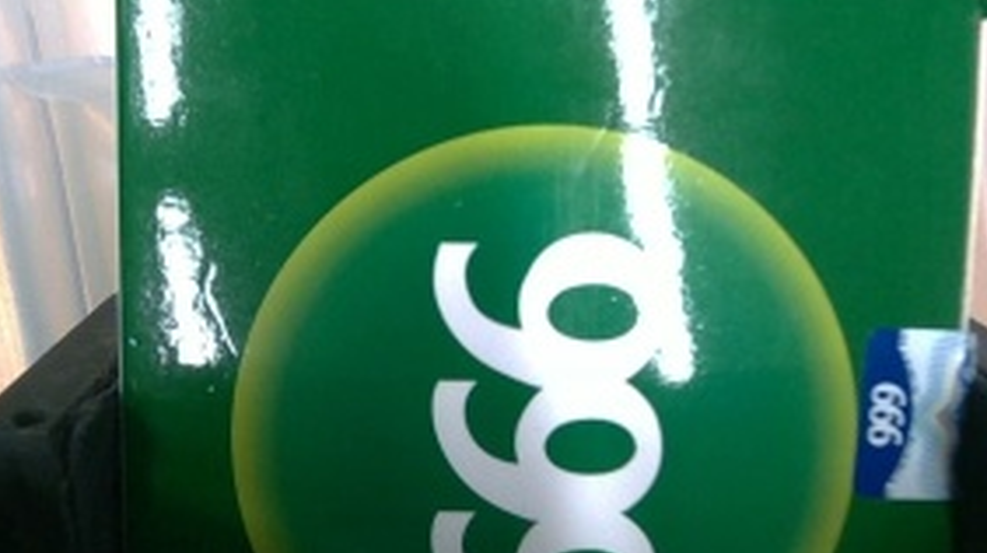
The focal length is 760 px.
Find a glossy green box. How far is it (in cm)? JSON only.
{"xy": [544, 180], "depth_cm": 6.5}
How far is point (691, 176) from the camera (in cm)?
6.5
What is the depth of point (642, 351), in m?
0.067
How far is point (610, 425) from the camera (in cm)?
6.7
